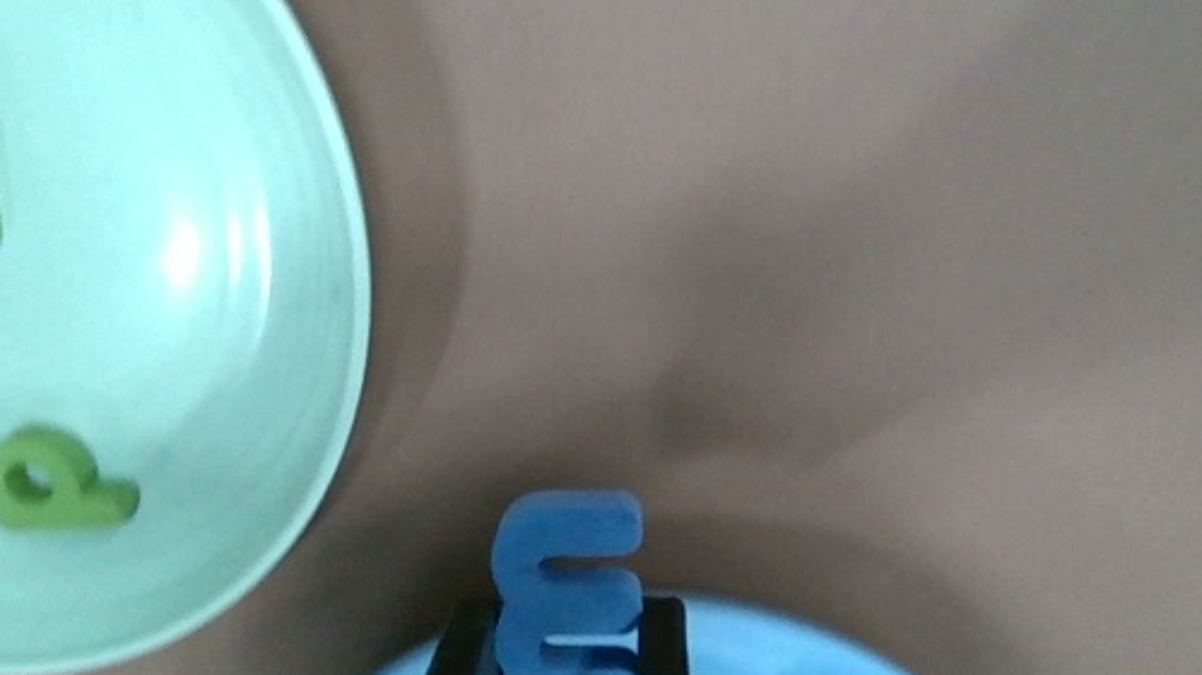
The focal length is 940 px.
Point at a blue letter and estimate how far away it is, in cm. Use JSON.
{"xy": [567, 594], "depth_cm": 14.8}
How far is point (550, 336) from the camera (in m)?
0.211
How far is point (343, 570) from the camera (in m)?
0.230
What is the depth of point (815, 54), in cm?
19.1
